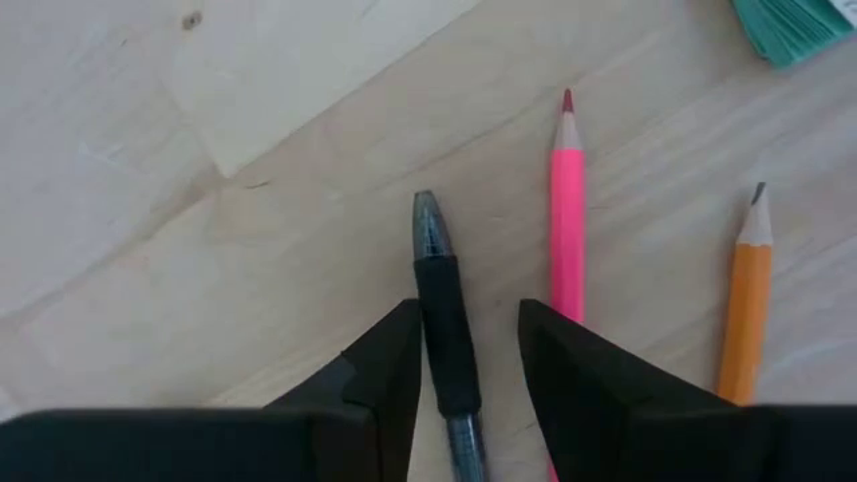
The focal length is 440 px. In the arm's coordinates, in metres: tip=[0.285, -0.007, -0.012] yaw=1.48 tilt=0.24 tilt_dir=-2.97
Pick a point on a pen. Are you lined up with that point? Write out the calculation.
Pen: pixel (446, 322)
Spot straight below the gripper: (472, 320)
Gap right in the image ≈ -0.006 m
Gap up in the image ≈ 0.001 m
Image right, in the arm's axes = (cos(yaw), sin(yaw)) = (cos(1.48), sin(1.48)) = (0.091, 0.996)
Image up, in the arm's axes = (-sin(yaw), cos(yaw)) = (-0.996, 0.091)
Move = gap right * image right + gap up * image up = -0.006 * (0.091, 0.996) + 0.001 * (-0.996, 0.091) = (-0.002, -0.006) m
Target = tip + move = (0.285, -0.007) + (-0.002, -0.006) = (0.283, -0.013) m
Length of the move = sqrt((-0.002)^2 + (-0.006)^2) = 0.006 m
Lined up (within 0.02 m)? 0.006 < 0.02, so yes
